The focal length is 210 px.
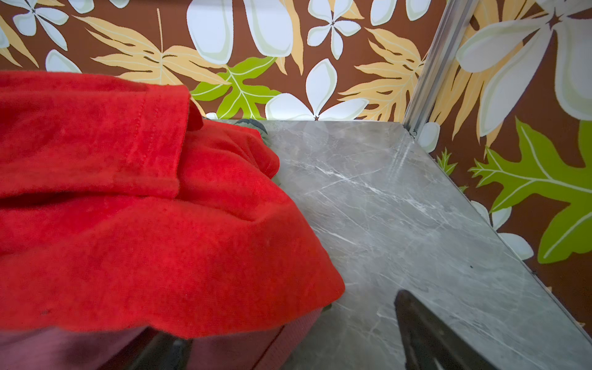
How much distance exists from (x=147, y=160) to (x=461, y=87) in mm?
483

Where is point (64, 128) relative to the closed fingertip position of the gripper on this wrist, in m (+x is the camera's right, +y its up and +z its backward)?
(-0.106, 0.075, -0.002)

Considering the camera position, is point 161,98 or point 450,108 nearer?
point 161,98

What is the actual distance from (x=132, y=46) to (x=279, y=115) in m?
0.295

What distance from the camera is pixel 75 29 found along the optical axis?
0.363m

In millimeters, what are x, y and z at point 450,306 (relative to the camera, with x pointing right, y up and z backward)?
(140, -104, -187)

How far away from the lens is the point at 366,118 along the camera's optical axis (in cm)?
48.8

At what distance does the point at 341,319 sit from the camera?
0.580 feet

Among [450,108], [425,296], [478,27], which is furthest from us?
[450,108]

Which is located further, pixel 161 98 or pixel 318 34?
pixel 318 34

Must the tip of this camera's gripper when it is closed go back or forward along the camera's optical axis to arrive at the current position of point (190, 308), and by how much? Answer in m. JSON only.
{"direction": "back", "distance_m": 0.028}

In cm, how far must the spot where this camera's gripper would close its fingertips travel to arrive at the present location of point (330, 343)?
10.2

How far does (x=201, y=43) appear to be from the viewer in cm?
38.3

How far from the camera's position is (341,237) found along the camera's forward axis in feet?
0.772

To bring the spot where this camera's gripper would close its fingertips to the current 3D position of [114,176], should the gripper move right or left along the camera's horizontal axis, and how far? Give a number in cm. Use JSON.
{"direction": "left", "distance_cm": 7.7}

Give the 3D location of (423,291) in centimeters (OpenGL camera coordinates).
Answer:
(12.1, -9.5, -19.6)

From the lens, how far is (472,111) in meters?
0.349

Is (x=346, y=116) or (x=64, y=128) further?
(x=346, y=116)

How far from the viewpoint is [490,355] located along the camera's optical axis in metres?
0.162

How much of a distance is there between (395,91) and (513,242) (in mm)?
323

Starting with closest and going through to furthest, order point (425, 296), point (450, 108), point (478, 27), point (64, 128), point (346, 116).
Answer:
point (64, 128)
point (425, 296)
point (478, 27)
point (450, 108)
point (346, 116)

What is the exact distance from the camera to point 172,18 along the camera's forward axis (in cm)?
35.9

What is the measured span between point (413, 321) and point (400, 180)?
0.265 m

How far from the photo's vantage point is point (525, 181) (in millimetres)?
272

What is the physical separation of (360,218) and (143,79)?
0.481 meters

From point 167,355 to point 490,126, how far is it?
445 mm

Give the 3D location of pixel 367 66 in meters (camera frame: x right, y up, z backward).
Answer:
(0.144, 0.222, -0.419)
